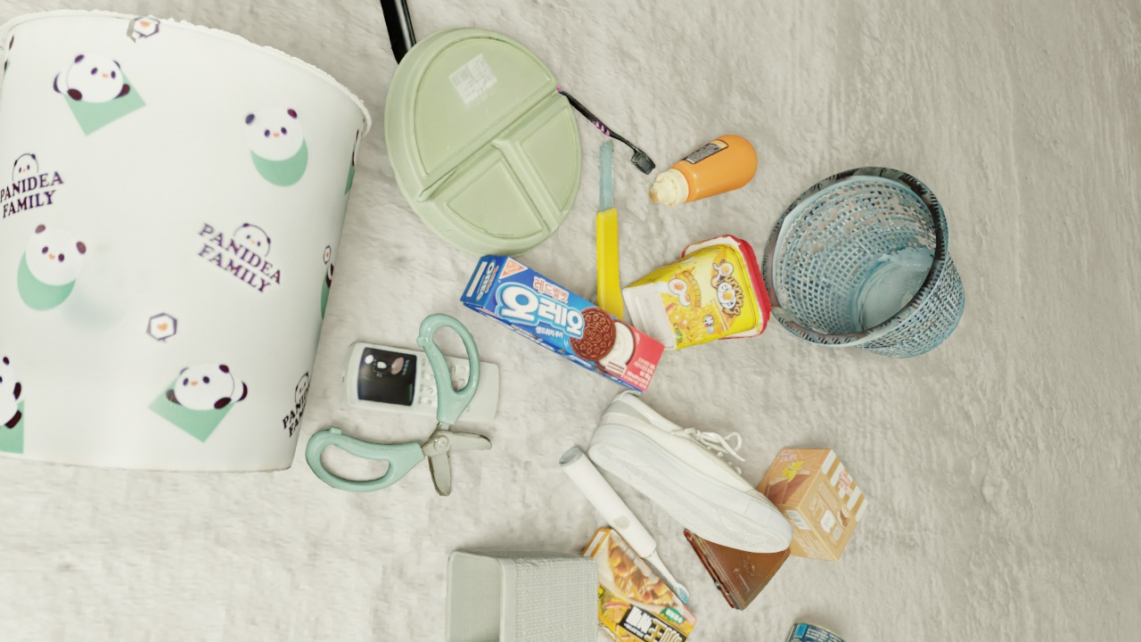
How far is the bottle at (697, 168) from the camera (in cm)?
95.6
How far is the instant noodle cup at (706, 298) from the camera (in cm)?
89.3
